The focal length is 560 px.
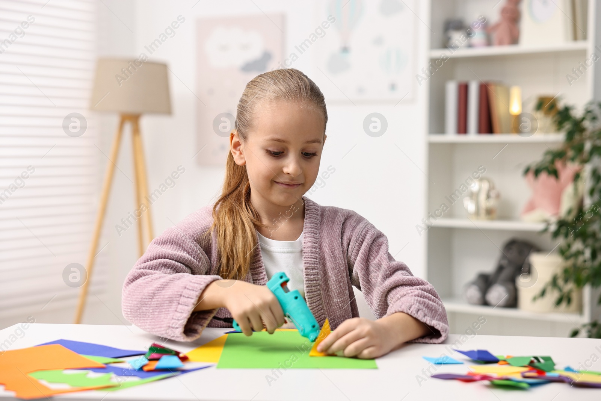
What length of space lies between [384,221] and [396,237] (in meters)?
0.10

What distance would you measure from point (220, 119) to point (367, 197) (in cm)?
92

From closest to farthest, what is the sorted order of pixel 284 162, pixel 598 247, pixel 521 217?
pixel 284 162
pixel 598 247
pixel 521 217

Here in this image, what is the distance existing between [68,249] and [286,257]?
6.71ft

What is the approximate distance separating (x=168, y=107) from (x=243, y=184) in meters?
1.71

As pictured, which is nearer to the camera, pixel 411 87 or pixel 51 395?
pixel 51 395

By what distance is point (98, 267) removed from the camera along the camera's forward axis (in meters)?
3.07

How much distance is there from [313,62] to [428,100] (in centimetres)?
69

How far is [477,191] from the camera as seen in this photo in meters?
2.51

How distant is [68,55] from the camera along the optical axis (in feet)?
9.52

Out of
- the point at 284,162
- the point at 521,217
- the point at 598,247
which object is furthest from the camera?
the point at 521,217

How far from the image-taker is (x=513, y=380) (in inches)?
27.4

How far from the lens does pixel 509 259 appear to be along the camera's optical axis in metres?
2.47

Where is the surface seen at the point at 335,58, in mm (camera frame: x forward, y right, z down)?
(2832, 179, -717)

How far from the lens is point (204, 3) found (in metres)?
3.07

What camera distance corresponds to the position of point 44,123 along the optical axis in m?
2.75

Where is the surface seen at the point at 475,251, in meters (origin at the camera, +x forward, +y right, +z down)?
(2.67, 0.84, 0.25)

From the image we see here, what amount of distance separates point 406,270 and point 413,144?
1694mm

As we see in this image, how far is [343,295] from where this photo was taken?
1162 millimetres

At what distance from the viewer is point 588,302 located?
2197 millimetres

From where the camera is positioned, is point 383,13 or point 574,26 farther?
point 383,13

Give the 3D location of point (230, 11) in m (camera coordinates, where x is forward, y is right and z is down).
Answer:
(3.03, -0.38, -1.02)
